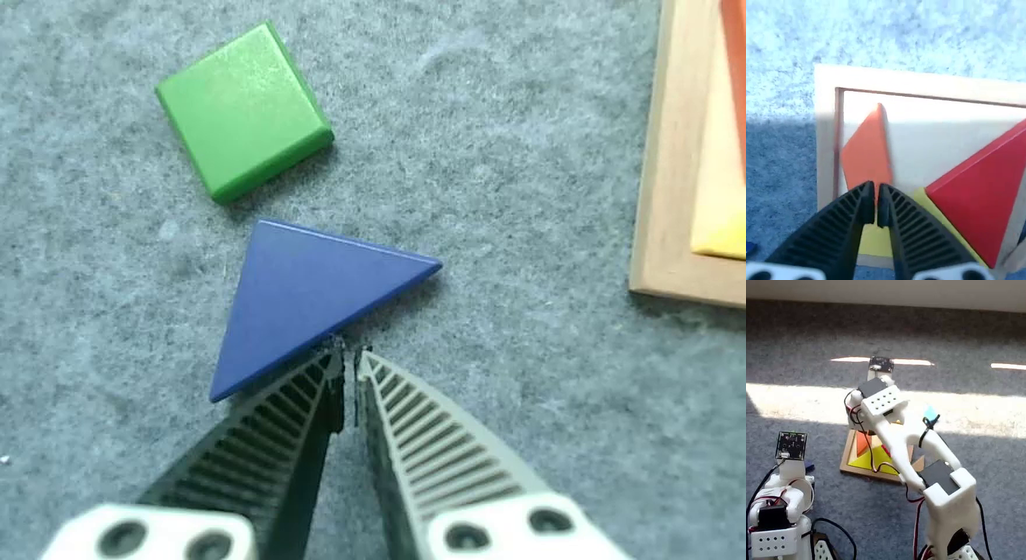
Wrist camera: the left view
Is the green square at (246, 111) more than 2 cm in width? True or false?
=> True.
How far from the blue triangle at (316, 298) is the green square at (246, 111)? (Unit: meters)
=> Close to 0.051 m.
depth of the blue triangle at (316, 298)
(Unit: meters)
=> 0.127 m, roughly.
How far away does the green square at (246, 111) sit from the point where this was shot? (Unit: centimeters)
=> It's about 13.4 cm away.
